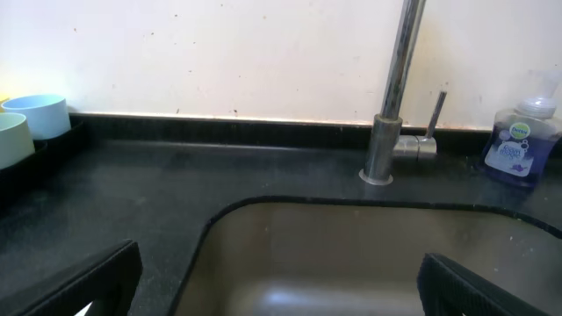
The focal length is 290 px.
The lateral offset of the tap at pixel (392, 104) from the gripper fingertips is 5.4 in right.
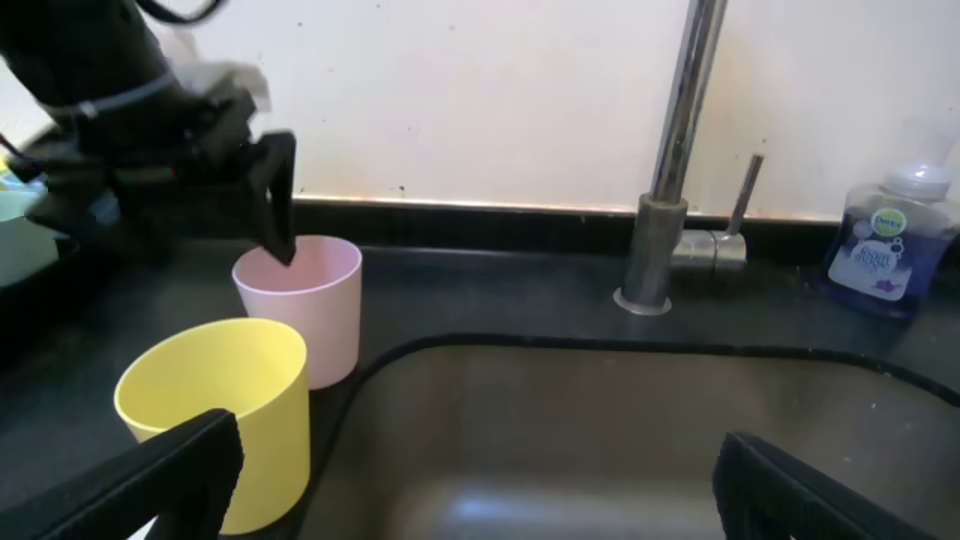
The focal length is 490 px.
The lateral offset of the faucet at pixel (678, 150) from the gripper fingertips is 5.5 in right.
